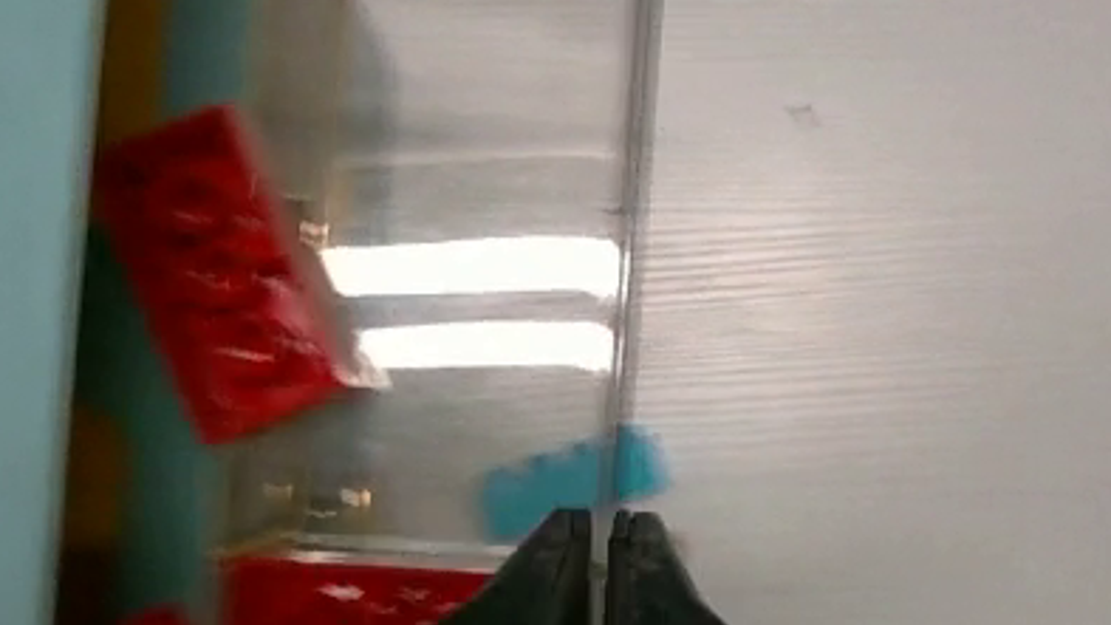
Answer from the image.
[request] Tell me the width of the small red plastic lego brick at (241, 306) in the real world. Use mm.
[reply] I'd put it at 36 millimeters.
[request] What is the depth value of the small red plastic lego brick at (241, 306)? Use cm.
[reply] Around 23.9 centimeters.
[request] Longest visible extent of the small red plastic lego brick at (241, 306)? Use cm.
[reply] Probably 6.8 centimeters.
